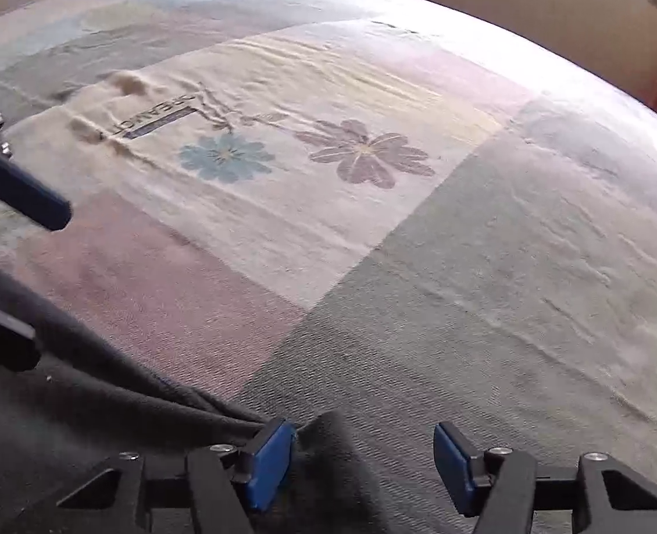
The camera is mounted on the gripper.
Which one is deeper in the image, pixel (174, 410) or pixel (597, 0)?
Pixel (597, 0).
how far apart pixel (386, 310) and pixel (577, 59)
230.7 cm.
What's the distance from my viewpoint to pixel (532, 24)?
184.8 cm.
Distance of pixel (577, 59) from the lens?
180.3 cm.
